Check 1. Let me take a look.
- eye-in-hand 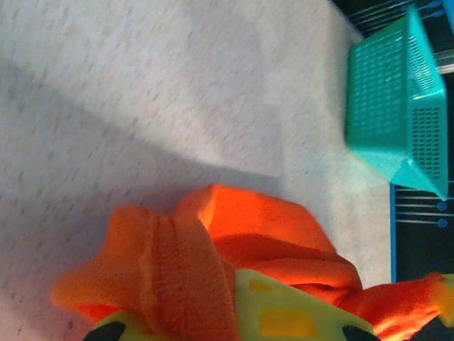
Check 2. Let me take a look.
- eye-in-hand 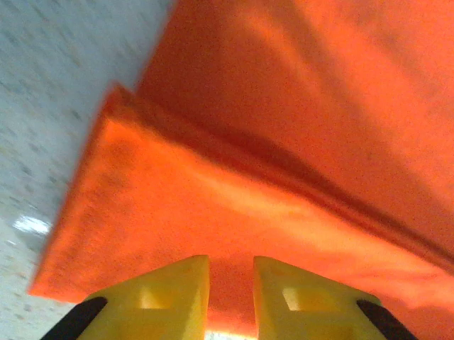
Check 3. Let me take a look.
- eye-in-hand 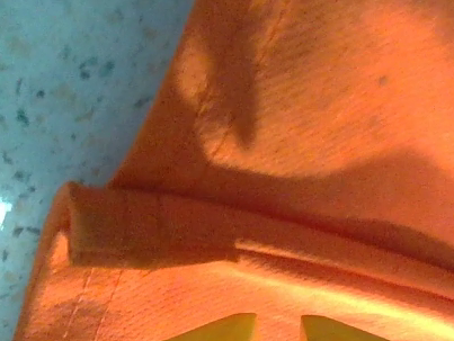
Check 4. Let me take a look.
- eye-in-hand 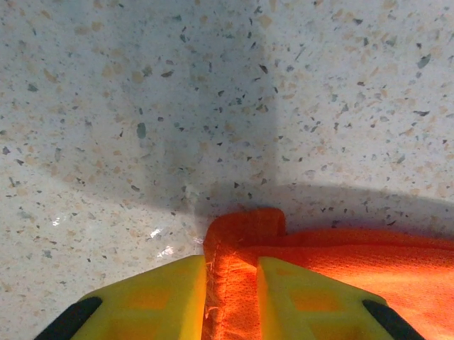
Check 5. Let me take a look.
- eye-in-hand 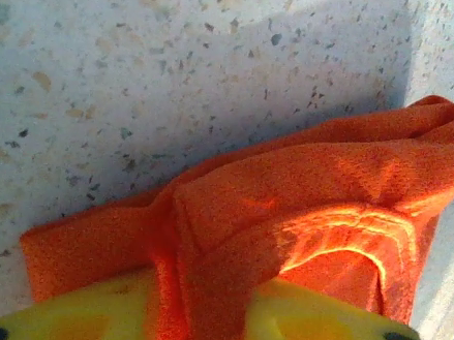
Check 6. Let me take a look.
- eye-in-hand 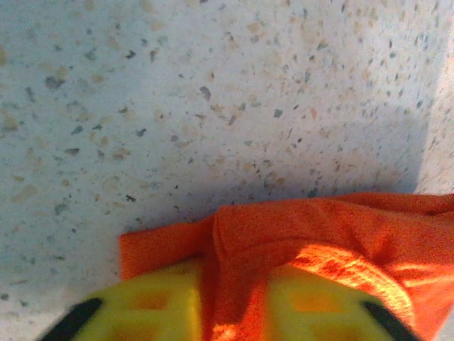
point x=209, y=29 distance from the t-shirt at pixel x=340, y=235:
0.079 m
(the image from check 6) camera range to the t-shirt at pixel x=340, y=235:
0.098 m
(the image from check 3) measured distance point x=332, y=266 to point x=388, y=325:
0.035 m
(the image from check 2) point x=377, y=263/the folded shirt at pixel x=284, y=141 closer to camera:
the folded shirt at pixel x=284, y=141
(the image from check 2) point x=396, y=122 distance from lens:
0.164 m
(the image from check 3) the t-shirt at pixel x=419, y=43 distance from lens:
0.093 m
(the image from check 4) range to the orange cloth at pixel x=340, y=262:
0.096 m
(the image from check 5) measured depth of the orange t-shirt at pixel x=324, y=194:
0.098 m
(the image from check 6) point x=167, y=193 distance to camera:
0.082 m
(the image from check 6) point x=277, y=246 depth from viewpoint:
0.084 m
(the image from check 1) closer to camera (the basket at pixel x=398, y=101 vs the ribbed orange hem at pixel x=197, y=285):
the ribbed orange hem
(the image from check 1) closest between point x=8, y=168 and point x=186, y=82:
point x=8, y=168
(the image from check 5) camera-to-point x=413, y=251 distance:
0.125 m
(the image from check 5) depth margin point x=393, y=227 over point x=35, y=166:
0.040 m
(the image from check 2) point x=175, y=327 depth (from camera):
0.054 m
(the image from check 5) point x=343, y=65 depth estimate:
0.127 m
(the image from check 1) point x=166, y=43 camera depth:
0.280 m
